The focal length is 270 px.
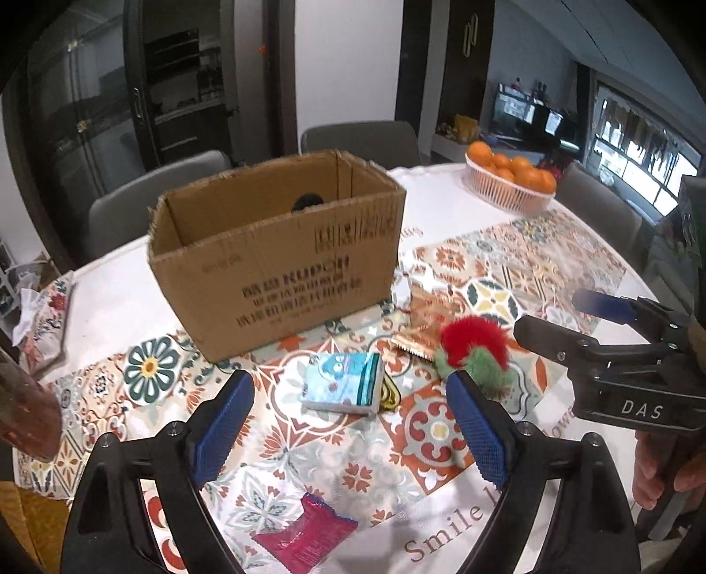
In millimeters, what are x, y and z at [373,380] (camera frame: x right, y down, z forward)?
(20, 68, 222)

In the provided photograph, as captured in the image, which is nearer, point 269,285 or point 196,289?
point 196,289

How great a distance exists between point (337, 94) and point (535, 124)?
10.815 feet

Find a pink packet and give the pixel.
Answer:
[305,532]

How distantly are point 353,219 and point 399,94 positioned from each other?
319.8cm

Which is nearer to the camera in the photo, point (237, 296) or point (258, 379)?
point (237, 296)

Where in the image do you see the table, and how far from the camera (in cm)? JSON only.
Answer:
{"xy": [446, 207], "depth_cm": 52.2}

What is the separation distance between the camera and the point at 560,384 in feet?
0.86

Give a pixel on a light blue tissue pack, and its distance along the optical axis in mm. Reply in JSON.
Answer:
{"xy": [342, 383], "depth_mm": 228}

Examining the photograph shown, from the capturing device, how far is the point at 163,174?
1.422 ft

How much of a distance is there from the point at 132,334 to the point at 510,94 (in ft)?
12.60

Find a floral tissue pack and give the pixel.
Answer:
[42,326]

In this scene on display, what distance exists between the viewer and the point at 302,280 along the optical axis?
24.5 cm

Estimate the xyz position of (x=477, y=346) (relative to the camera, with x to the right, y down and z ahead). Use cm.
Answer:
(11.7, 4.3, 22.7)

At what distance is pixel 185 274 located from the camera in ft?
0.59

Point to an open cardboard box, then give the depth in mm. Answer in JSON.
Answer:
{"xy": [282, 251], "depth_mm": 212}

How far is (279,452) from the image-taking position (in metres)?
0.22

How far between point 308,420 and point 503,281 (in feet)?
1.14

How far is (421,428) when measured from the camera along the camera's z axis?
0.24 meters

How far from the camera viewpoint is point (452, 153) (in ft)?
7.32

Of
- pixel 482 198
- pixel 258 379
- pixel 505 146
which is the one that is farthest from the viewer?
pixel 505 146

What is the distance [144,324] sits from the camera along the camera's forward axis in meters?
0.30
